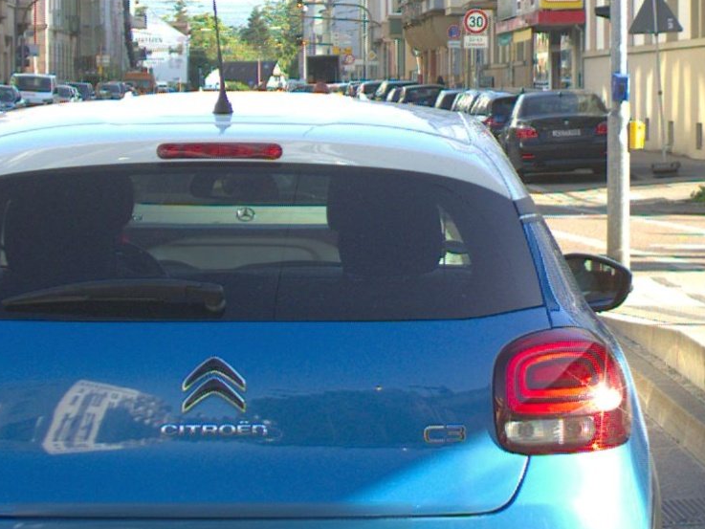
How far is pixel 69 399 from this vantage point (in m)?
5.95

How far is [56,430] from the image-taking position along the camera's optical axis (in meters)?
5.93

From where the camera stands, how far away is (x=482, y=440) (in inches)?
235

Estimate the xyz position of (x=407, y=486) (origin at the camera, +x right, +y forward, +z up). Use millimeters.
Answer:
(99, 5897, -395)

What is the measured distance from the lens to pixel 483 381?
19.7 ft

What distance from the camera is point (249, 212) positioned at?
244 inches

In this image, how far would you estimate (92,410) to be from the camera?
5901 mm

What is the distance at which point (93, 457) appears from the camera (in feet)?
19.4

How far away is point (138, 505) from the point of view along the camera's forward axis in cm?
587

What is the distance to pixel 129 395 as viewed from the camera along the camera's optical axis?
19.5ft
